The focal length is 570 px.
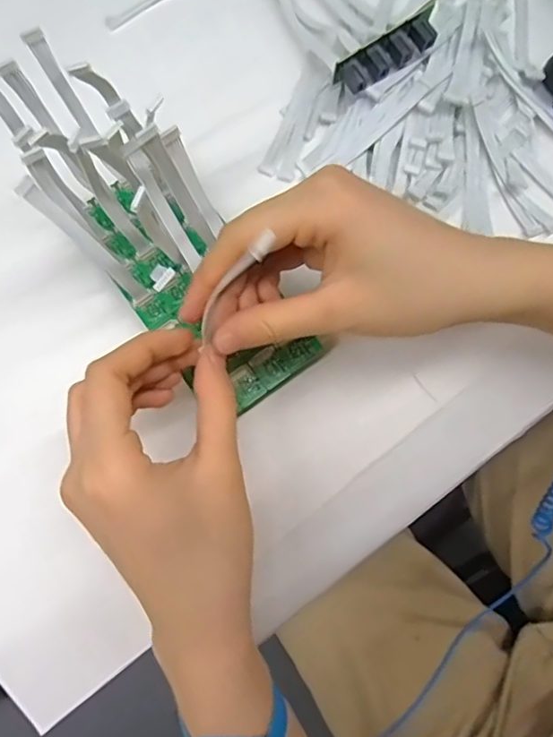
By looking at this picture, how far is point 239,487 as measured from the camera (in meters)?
0.242

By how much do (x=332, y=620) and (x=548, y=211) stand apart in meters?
0.317

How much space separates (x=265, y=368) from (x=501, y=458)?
1.085 ft

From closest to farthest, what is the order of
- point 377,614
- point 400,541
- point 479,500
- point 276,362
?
point 276,362
point 377,614
point 400,541
point 479,500

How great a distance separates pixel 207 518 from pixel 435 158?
0.773 feet

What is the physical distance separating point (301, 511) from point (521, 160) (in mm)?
236

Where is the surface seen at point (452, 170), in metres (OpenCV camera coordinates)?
(0.101, -0.114, 0.327)

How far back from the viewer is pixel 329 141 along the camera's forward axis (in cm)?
33.4

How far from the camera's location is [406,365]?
0.310m

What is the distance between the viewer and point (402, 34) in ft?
1.051

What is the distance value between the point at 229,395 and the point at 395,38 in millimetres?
231

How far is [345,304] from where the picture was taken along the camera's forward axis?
0.231 m

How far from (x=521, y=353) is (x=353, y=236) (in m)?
0.135

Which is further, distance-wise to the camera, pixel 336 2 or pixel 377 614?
pixel 377 614

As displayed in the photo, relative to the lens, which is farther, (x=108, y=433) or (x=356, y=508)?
(x=356, y=508)

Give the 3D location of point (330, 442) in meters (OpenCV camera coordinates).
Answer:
(0.029, 0.040, 0.315)

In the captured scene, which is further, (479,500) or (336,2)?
(479,500)

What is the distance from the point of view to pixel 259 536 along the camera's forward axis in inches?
12.13

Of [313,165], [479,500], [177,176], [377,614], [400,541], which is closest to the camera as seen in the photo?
[177,176]

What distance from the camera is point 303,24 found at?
1.153ft

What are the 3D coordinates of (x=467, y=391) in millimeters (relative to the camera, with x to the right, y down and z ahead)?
(102, 12, 310)

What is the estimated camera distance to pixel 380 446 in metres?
0.316

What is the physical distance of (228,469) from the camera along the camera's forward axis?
239 mm
